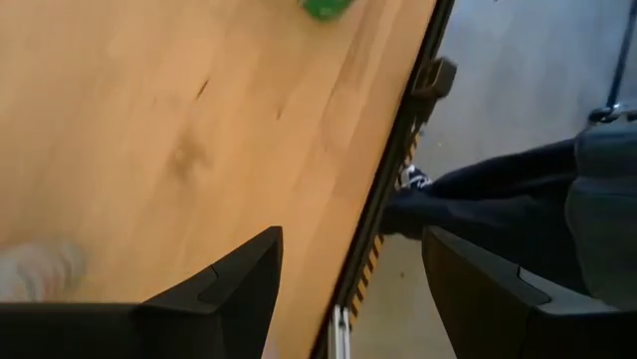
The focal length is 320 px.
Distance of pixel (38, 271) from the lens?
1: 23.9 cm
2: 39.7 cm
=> 1
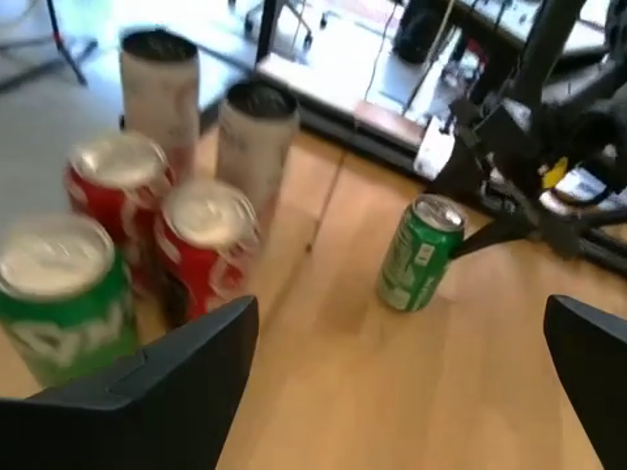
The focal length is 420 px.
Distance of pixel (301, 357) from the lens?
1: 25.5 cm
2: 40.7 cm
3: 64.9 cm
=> 2
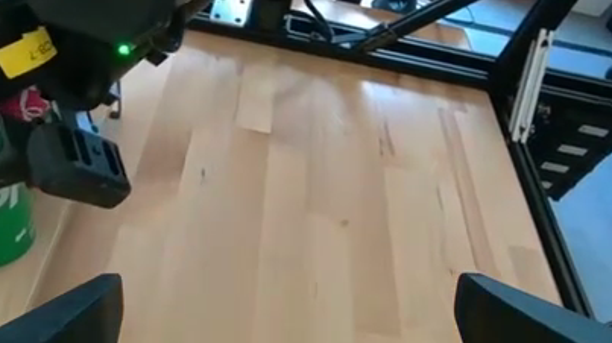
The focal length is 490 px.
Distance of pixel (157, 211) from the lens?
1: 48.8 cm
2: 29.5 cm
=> 1
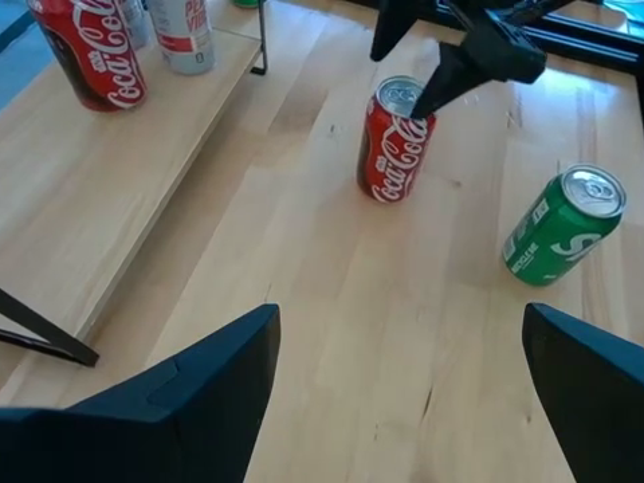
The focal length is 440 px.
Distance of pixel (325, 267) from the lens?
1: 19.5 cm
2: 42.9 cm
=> 2
